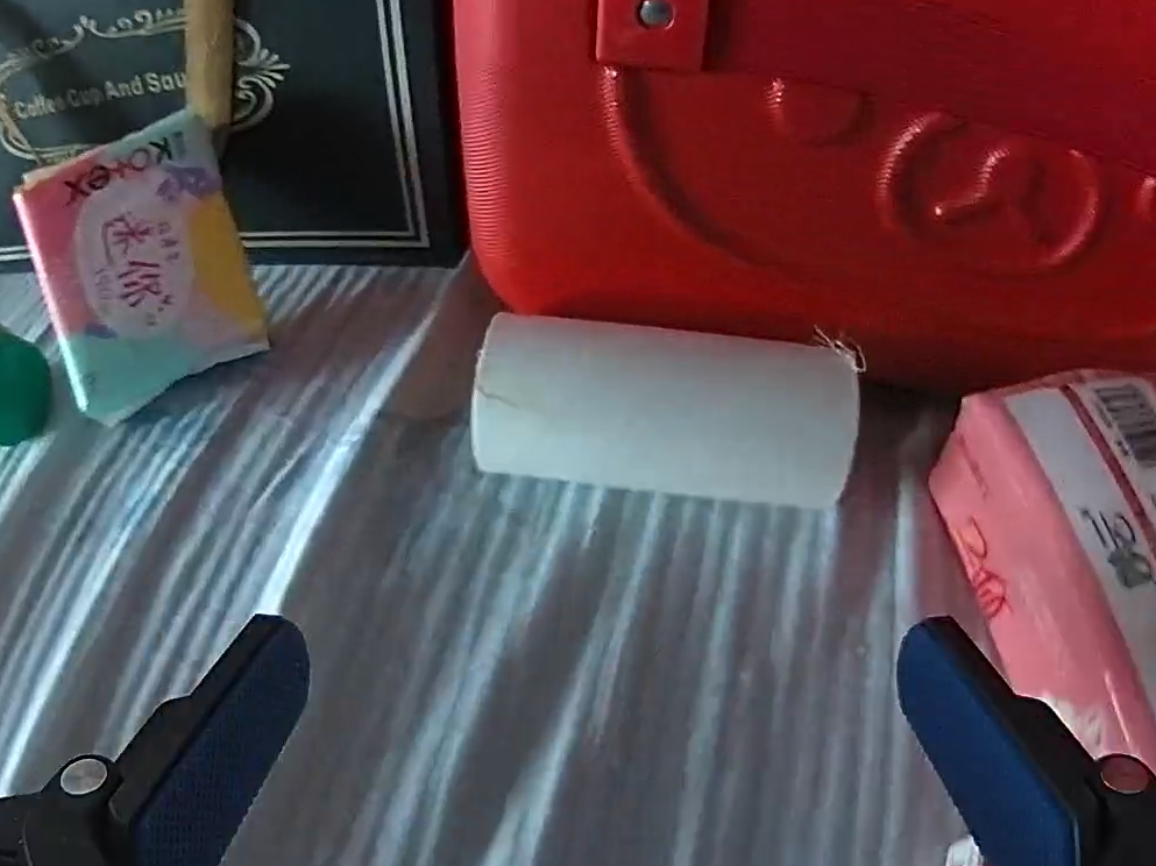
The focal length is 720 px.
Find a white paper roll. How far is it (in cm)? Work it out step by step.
Pixel: (582, 402)
Edges: (474, 390), (856, 432)
Span in the image = sqrt((856 - 474)^2 + (432 - 390)^2) = 384 px
Physical span: about 9.9 cm
Depth = focal length * physical span / span in the image = 720 * 9.9 / 384 = 18.6 cm
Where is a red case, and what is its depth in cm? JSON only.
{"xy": [899, 2], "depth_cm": 12.9}
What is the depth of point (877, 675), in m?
0.171
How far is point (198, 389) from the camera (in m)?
0.229
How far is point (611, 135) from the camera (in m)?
0.167
